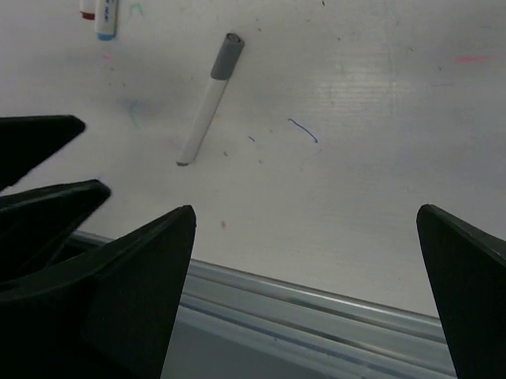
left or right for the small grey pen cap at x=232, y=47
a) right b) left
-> b)
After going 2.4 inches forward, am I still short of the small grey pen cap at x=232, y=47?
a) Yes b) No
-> a)
